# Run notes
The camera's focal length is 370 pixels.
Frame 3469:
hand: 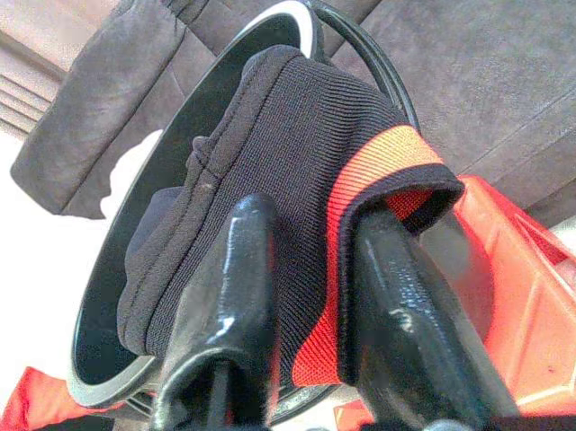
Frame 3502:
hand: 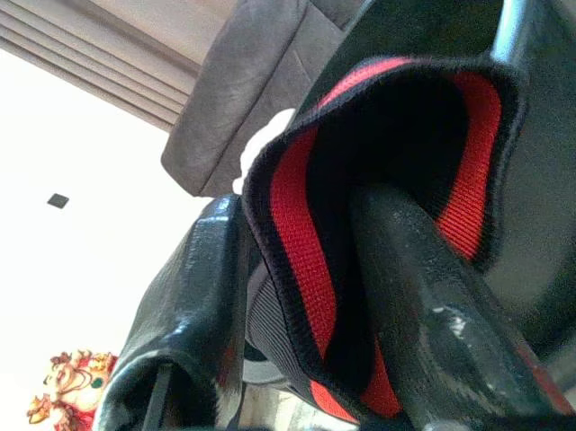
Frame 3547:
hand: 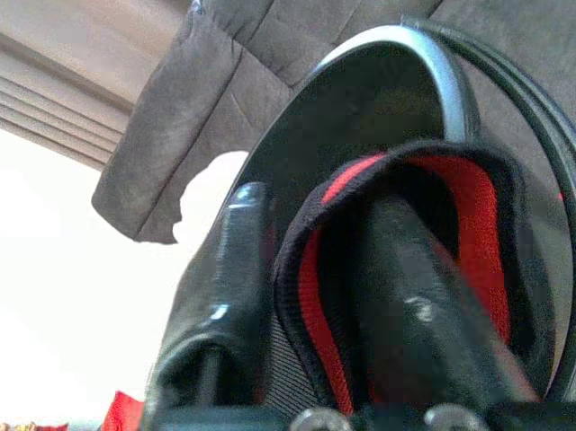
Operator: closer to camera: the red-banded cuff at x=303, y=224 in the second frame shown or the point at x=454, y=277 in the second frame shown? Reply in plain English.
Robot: In the depth comparison of the red-banded cuff at x=303, y=224 in the second frame shown and the point at x=454, y=277 in the second frame shown, the closer one is the point at x=454, y=277 in the second frame shown.
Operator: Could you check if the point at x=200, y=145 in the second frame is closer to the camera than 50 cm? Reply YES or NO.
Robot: NO
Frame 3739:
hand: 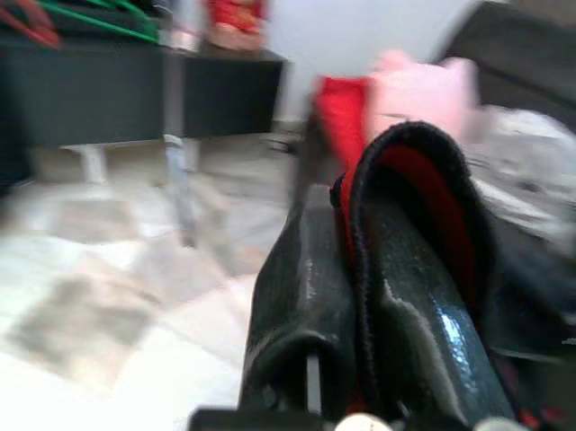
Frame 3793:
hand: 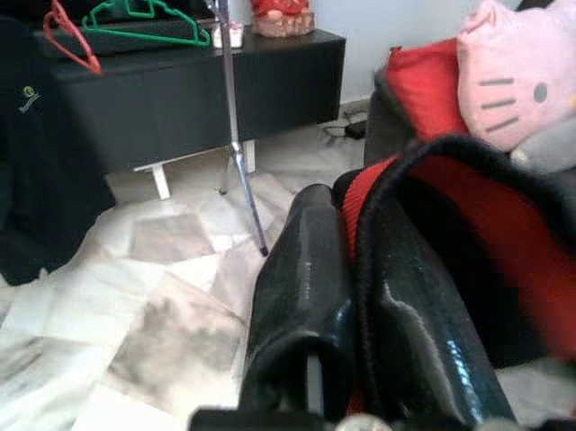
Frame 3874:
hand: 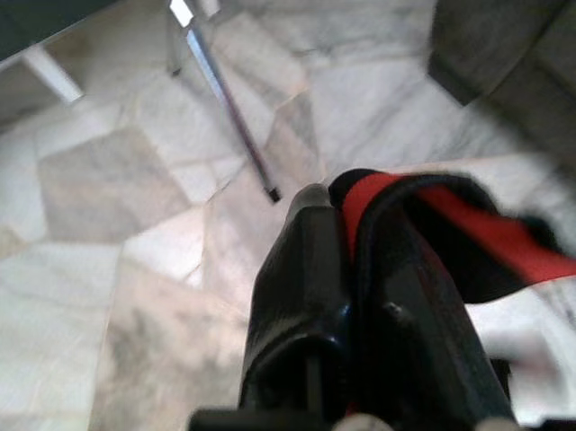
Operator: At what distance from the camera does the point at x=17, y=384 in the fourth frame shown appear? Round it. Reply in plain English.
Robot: The range from the camera to the point at x=17, y=384 in the fourth frame shown is 83 cm.
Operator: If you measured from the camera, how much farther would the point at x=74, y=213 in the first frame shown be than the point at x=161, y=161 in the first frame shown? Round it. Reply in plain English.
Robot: The extra depth of the point at x=74, y=213 in the first frame shown over the point at x=161, y=161 in the first frame shown is 64 cm.
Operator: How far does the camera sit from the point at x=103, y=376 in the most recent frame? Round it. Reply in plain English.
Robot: The camera sees the point at x=103, y=376 in the most recent frame at a depth of 64 cm.
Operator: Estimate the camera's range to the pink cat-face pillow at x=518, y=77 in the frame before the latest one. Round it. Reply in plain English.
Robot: The pink cat-face pillow at x=518, y=77 in the frame before the latest one sits 80 cm from the camera.
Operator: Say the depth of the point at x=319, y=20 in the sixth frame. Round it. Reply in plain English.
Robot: The point at x=319, y=20 in the sixth frame appears at a camera distance of 87 cm.
